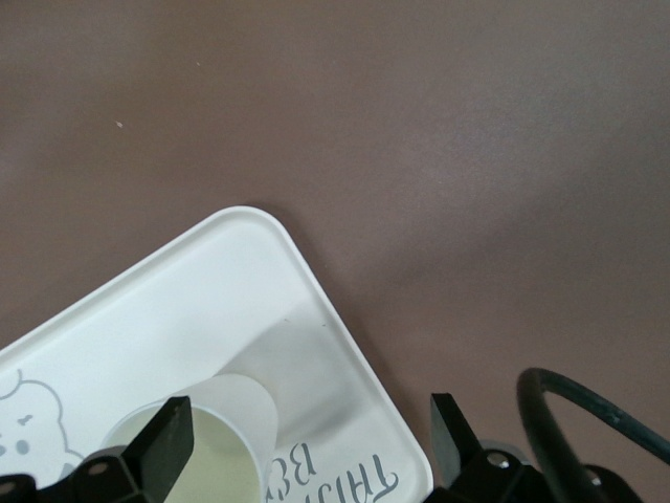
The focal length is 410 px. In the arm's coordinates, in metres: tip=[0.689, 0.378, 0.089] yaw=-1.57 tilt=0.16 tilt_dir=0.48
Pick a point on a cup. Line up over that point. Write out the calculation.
Cup: at (233, 411)
Spot straight below the gripper: (329, 354)
Offset right in the picture ≈ -0.040 m
Offset up in the picture ≈ -0.013 m
Picture right, in the arm's axes = (cos(yaw), sin(yaw)) = (cos(-1.57), sin(-1.57)) = (0.001, -1.000)
Picture up, in the arm's axes = (-sin(yaw), cos(yaw)) = (1.000, 0.001)
Move = offset right * picture right + offset up * picture up = -0.040 * (0.001, -1.000) + (-0.013) * (1.000, 0.001) = (-0.013, 0.040) m
Goal = tip + move = (0.689, 0.378) + (-0.013, 0.040) = (0.676, 0.418) m
Length of the move = sqrt((-0.013)^2 + 0.040^2) = 0.042 m
Lined up before the move (within 0.02 m)? 0.042 >= 0.02, so no
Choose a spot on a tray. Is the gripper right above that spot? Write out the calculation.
Tray: at (228, 299)
Spot straight below the gripper: (329, 354)
Offset right in the picture ≈ -0.063 m
Offset up in the picture ≈ 0.035 m
Picture right, in the arm's axes = (cos(yaw), sin(yaw)) = (cos(-1.57), sin(-1.57)) = (0.001, -1.000)
Picture up, in the arm's axes = (-sin(yaw), cos(yaw)) = (1.000, 0.001)
Move = offset right * picture right + offset up * picture up = -0.063 * (0.001, -1.000) + 0.035 * (1.000, 0.001) = (0.035, 0.063) m
Goal = tip + move = (0.689, 0.378) + (0.035, 0.063) = (0.724, 0.441) m
Length of the move = sqrt(0.035^2 + 0.063^2) = 0.072 m
Lined up (within 0.02 m)? 0.072 >= 0.02, so no
